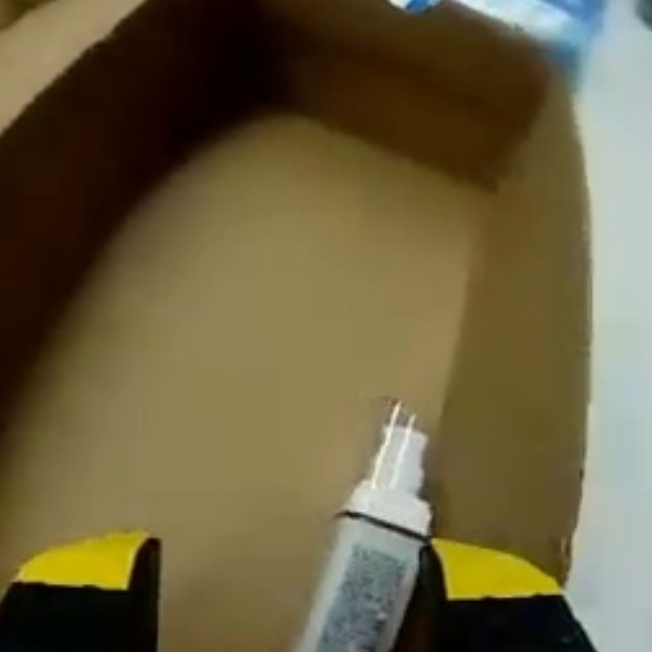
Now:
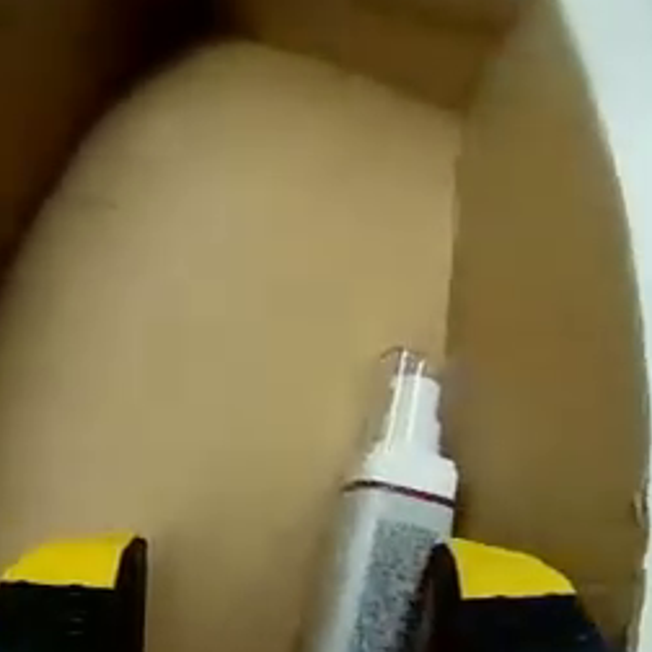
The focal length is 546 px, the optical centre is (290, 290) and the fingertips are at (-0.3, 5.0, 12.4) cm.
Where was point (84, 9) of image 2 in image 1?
[150, 79]
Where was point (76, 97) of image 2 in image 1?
[137, 161]
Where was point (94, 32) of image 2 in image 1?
[158, 100]
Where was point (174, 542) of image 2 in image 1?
[184, 545]
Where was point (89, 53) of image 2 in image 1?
[153, 119]
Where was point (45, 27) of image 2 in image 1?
[118, 99]
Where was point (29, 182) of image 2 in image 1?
[88, 236]
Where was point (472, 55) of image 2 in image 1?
[499, 137]
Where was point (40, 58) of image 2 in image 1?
[112, 126]
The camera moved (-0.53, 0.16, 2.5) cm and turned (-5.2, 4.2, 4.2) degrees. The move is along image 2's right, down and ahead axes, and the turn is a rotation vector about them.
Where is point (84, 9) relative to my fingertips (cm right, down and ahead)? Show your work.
In image 1: (150, 79)
Lens distortion: too large to triangulate
Depth ≈ 14.8 cm
Right of the camera ≈ -6.6 cm
Down from the camera ≈ -9.0 cm
From the fingertips = (right, down, depth) - fingertips = (-6.6, -9.0, 14.8) - (-0.3, 5.0, 12.4) = (-6.3, -14.0, 2.4) cm
Between the fingers? no
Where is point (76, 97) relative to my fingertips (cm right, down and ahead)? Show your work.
In image 1: (137, 161)
Lens distortion: too large to triangulate
Depth ≈ 16.7 cm
Right of the camera ≈ -7.3 cm
Down from the camera ≈ -6.6 cm
From the fingertips = (right, down, depth) - fingertips = (-7.3, -6.6, 16.7) - (-0.3, 5.0, 12.4) = (-7.0, -11.6, 4.3) cm
Between the fingers? no
